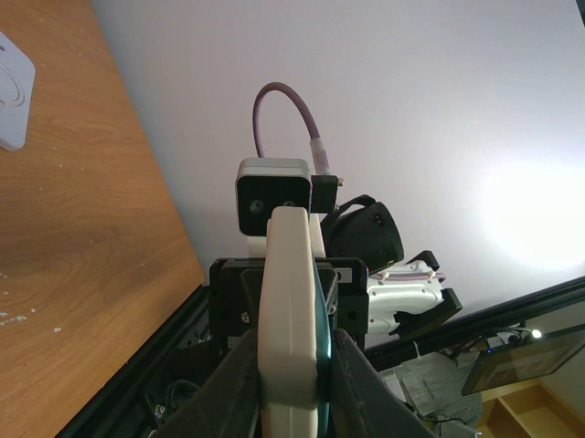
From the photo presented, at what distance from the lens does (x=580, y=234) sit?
29.73 inches

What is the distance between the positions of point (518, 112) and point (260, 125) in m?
0.546

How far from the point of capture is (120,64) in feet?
2.579

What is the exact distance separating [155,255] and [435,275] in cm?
44.3

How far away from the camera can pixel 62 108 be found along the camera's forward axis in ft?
1.622

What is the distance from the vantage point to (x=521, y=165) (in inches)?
29.51

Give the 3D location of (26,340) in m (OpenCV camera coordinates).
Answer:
(-0.233, 0.107, 0.313)

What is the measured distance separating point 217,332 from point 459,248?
694 mm

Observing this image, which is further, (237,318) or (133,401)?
(133,401)

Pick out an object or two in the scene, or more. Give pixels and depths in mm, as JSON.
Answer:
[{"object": "case", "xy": [291, 292], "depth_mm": 84}, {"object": "teal strip", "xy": [323, 319], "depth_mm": 83}]

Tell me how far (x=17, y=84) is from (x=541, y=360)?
3.361 feet

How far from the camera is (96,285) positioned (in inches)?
16.96

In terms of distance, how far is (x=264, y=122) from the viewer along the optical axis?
0.784 m

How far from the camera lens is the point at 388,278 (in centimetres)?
43.8

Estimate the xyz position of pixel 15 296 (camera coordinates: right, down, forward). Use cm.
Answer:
(-24.8, 6.9, 31.9)

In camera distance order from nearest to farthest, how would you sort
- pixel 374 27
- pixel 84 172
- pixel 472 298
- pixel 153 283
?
pixel 84 172 < pixel 153 283 < pixel 374 27 < pixel 472 298

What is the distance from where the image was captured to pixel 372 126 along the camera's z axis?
766 millimetres

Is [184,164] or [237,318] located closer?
[237,318]
